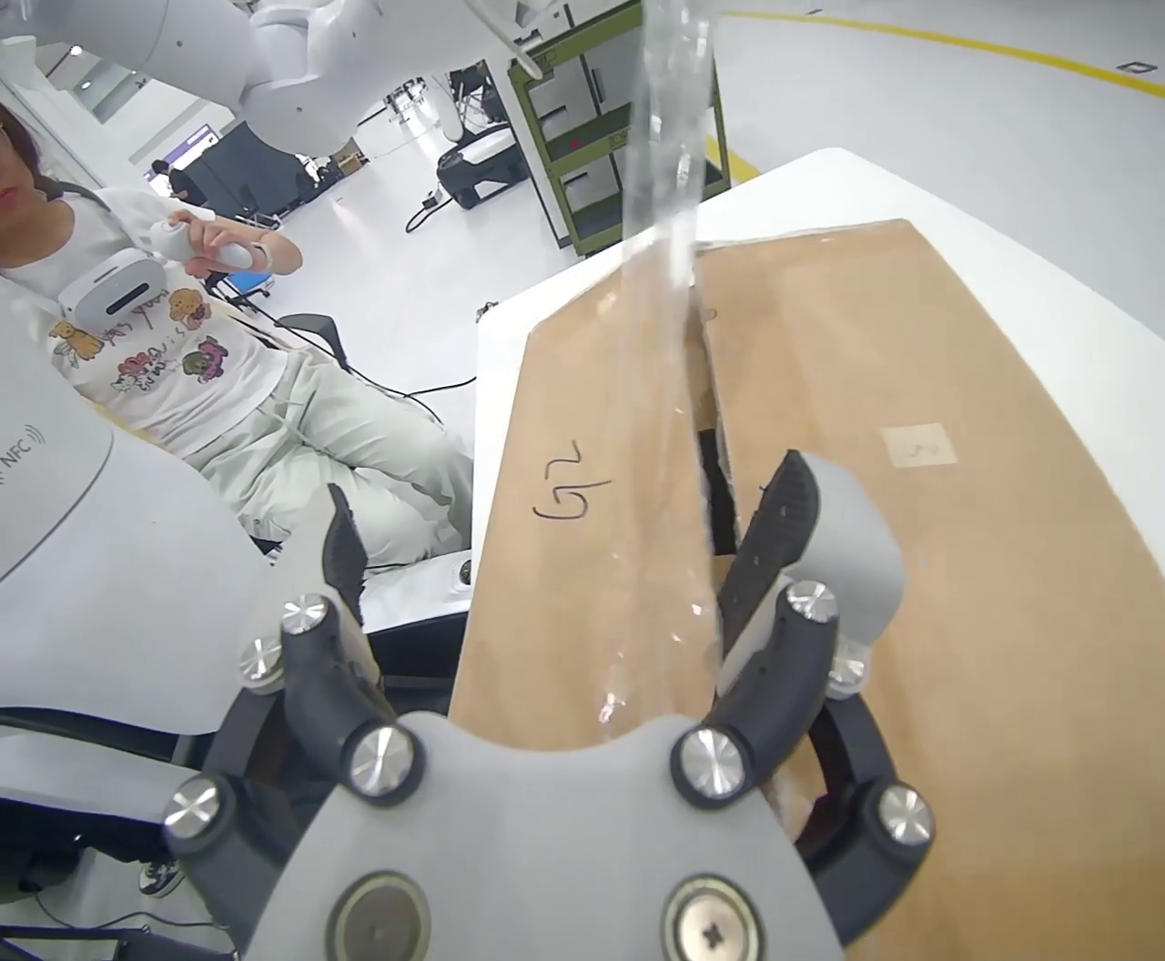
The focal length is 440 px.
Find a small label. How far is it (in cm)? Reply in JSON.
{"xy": [924, 445], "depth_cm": 14.7}
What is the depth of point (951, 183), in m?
1.293
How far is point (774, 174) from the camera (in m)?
0.599
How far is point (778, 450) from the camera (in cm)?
16.5
